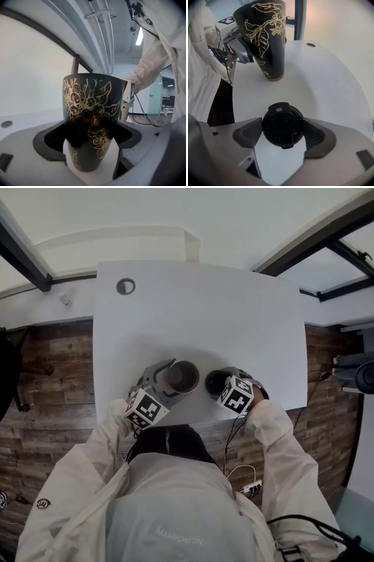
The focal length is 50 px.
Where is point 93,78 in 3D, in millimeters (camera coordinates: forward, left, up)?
(68, -1, 18)

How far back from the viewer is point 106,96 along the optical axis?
72 millimetres

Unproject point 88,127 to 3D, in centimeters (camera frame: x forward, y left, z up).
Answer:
(7.1, 0.5, -4.9)

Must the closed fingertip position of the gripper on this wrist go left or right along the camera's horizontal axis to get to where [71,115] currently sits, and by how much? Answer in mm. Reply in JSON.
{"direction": "left", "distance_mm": 32}

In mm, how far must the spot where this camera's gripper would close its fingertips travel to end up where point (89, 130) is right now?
40

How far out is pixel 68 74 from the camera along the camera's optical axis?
3.466 ft

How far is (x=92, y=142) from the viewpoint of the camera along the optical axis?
0.072 m

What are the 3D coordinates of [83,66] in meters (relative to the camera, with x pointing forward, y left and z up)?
(1.655, 0.305, 0.871)

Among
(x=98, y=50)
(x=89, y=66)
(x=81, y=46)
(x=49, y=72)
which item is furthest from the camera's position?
(x=89, y=66)

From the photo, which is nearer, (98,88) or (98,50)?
(98,88)

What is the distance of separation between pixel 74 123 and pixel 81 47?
54.69 inches

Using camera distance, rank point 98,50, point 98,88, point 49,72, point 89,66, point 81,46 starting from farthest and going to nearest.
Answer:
1. point 89,66
2. point 98,50
3. point 81,46
4. point 49,72
5. point 98,88

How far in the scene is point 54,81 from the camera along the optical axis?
0.742 metres

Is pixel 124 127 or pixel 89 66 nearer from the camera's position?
pixel 124 127

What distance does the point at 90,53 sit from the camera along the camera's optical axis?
48.35 inches

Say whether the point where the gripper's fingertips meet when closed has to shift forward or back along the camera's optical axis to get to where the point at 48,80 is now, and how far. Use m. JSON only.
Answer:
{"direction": "forward", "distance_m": 0.522}

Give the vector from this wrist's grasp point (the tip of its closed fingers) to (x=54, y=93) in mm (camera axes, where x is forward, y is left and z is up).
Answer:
(641, 605, 39)

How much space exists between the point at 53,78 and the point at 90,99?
918 mm

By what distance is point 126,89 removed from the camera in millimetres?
143

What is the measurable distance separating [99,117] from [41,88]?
831mm

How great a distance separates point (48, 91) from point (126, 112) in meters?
0.895

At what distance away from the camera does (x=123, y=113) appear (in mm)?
171

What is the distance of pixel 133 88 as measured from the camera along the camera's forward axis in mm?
156

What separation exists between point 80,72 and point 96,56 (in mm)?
747

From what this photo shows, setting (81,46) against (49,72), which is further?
(81,46)

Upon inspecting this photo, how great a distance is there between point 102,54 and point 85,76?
197.7 cm

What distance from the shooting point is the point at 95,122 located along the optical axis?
0.071m
